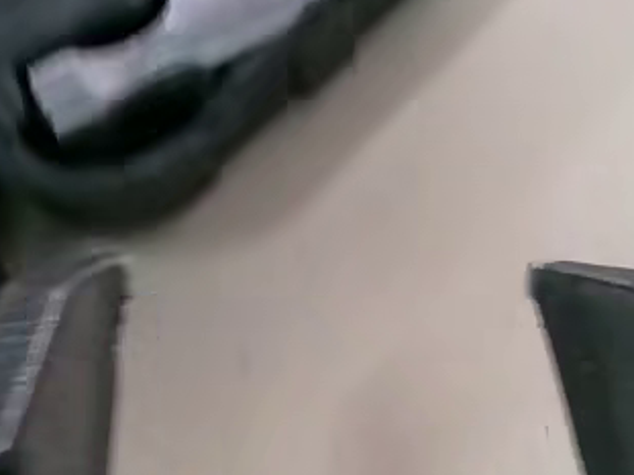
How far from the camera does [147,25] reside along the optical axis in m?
0.180

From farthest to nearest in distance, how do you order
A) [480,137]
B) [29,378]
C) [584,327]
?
[480,137] → [584,327] → [29,378]

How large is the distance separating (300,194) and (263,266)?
0.019 m

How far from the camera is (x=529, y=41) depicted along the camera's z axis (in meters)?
0.190

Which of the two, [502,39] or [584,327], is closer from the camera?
[584,327]

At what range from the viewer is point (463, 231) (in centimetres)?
17.0

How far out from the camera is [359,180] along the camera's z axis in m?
0.178

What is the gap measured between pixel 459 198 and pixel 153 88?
71 mm

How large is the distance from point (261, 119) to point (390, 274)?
47mm

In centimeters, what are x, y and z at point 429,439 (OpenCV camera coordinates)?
(2.0, 3.7, 14.7)

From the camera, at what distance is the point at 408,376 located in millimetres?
155

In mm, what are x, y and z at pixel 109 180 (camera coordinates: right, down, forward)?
(-42, -12, 164)

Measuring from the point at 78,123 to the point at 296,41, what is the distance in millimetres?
51

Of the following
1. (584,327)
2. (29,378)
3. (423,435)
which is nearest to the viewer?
(29,378)

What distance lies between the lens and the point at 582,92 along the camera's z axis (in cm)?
18.2

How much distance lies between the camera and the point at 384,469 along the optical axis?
0.146 m

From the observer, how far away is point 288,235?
174mm

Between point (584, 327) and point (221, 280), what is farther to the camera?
point (221, 280)

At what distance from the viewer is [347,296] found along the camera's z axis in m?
0.166

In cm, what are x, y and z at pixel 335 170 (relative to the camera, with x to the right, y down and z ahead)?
(0.4, -1.5, 18.0)

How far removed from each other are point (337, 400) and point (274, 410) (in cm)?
1.2

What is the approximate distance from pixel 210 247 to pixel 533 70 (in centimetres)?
8.3
